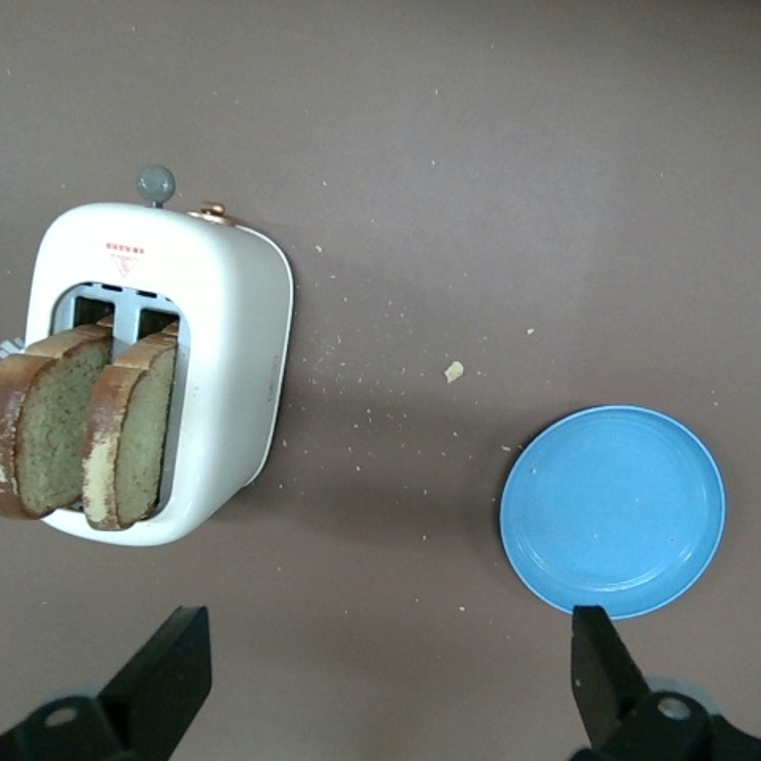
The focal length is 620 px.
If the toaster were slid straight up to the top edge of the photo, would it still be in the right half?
no
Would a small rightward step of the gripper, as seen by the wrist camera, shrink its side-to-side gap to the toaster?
no
